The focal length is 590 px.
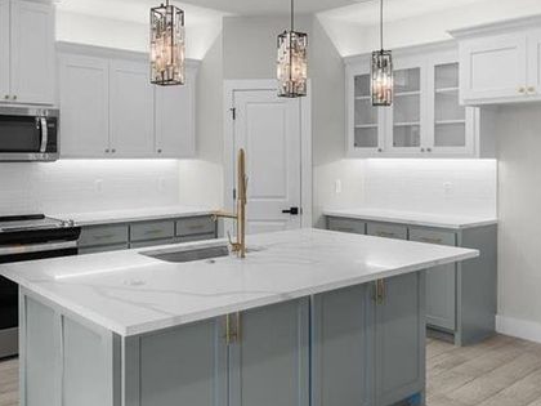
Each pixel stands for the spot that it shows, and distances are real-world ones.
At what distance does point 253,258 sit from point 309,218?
2.63m

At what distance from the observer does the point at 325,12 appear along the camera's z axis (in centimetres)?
567

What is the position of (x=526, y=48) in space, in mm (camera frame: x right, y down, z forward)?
(1866, -1159, 4626)

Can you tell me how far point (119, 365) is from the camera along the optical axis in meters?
2.23

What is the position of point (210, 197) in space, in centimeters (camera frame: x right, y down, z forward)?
(-61, -6, 589)

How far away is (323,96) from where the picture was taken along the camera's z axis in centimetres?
585

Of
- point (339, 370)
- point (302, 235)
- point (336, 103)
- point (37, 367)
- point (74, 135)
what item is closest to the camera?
point (37, 367)

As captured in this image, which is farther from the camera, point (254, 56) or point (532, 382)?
point (254, 56)

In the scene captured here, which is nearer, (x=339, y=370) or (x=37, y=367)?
(x=37, y=367)

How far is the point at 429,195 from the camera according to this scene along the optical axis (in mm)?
5842

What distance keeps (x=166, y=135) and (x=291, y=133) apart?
3.97ft

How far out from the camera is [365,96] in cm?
595

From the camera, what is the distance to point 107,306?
83.7 inches

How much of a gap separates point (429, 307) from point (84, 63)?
11.8 ft

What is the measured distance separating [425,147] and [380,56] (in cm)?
232

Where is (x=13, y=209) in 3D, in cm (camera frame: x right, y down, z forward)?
(-223, 6, 492)

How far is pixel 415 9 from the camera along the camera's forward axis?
5.74 m

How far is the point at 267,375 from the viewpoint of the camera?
279 centimetres

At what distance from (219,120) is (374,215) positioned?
1.70 m

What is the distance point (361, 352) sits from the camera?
10.8 ft

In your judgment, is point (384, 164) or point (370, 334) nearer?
point (370, 334)

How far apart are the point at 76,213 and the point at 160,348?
3.30 meters

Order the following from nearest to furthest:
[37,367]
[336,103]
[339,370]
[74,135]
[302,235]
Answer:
[37,367] → [339,370] → [302,235] → [74,135] → [336,103]
